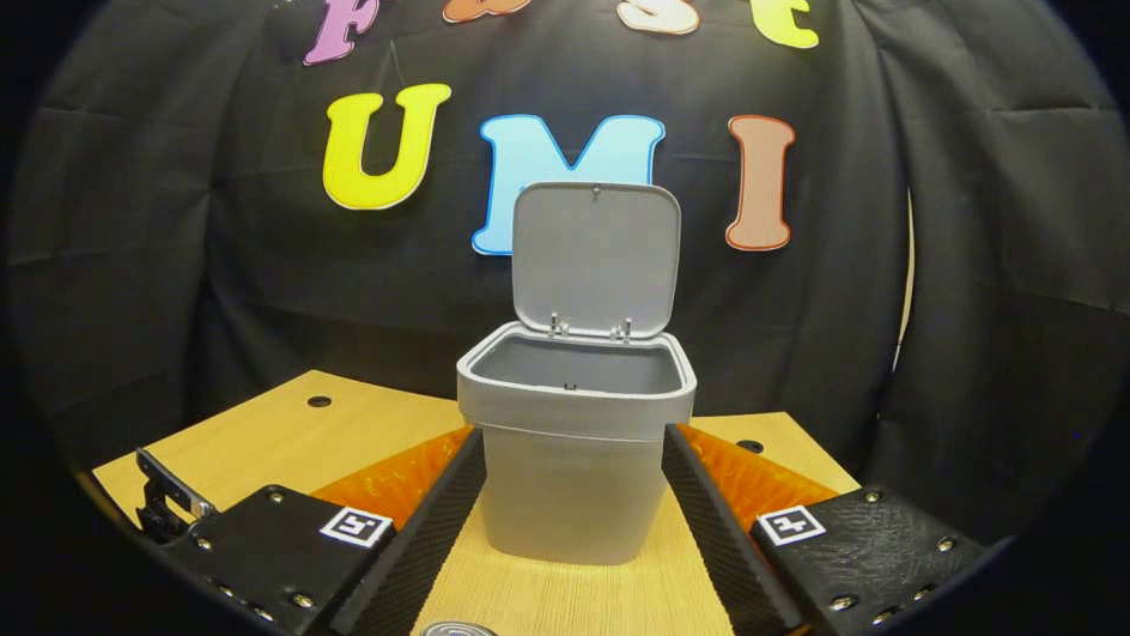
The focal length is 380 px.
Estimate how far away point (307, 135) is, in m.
0.676
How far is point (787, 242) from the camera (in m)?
0.691
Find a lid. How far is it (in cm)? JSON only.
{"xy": [595, 229], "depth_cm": 42.8}
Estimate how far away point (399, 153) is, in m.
0.677
